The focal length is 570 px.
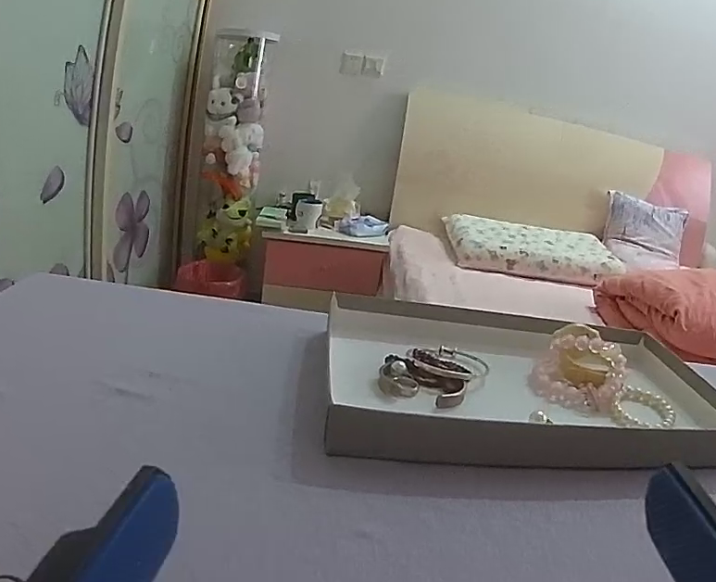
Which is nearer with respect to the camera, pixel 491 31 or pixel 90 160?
pixel 90 160

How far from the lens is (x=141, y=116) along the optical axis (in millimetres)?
1717

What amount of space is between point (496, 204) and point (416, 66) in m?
0.676

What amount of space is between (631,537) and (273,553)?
0.659 ft

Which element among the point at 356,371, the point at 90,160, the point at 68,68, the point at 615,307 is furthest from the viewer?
the point at 615,307

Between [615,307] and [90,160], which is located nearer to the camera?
[90,160]

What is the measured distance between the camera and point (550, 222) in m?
2.352

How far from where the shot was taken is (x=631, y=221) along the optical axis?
2.228 m

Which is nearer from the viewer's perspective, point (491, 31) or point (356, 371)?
point (356, 371)

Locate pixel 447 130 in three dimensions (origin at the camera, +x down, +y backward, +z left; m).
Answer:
(-0.661, -2.252, -0.359)

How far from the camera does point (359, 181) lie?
2374mm

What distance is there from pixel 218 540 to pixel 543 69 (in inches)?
95.05

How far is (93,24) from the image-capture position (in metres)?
1.258

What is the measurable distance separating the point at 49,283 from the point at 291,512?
0.404 m

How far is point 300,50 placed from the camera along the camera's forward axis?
2.204 metres

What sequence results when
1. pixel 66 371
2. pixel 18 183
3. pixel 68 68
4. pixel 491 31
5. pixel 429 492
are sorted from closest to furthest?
1. pixel 429 492
2. pixel 66 371
3. pixel 18 183
4. pixel 68 68
5. pixel 491 31

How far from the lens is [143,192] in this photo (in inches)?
73.54

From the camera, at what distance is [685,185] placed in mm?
2311

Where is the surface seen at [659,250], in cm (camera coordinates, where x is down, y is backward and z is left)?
(-18.7, -223.2, -130.4)

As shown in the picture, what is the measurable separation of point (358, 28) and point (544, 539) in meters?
2.265

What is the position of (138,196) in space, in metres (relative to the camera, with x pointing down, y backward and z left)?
(-0.323, -1.834, 0.755)

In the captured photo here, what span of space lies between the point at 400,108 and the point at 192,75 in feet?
2.870

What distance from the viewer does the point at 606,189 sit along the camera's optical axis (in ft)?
7.607
